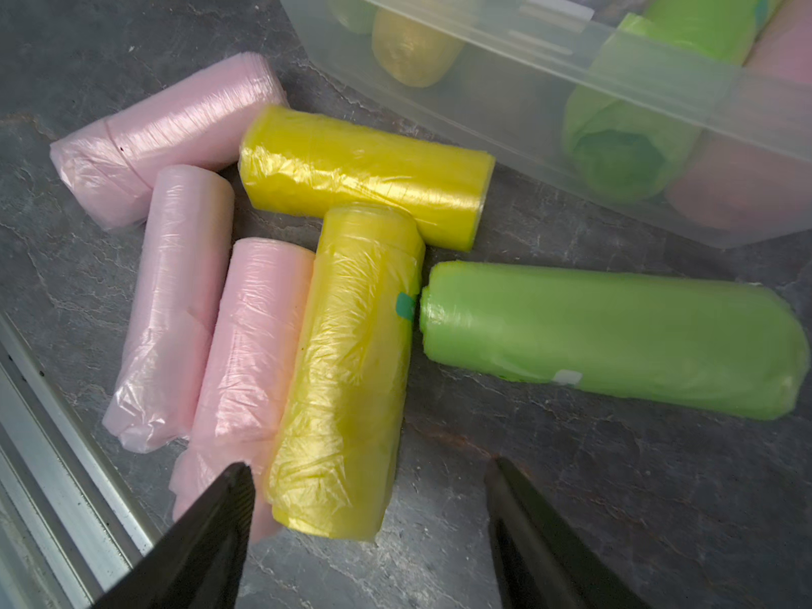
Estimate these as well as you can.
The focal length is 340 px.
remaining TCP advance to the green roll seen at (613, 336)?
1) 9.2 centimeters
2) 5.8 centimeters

2) 5.8 centimeters

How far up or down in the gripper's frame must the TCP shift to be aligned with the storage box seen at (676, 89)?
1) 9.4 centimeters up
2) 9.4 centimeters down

1) 9.4 centimeters up

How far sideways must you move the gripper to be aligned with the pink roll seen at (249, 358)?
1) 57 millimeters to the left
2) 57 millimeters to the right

1) 57 millimeters to the left

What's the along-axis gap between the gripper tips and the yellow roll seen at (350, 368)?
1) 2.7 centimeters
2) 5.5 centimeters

2) 5.5 centimeters

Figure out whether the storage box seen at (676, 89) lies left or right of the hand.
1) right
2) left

1) right

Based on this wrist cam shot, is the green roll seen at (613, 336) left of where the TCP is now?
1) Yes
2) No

2) No

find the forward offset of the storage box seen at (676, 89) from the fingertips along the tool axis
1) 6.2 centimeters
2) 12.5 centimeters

1) 6.2 centimeters

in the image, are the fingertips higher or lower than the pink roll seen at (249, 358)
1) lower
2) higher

1) lower

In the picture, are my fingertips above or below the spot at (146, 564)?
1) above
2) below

1) above

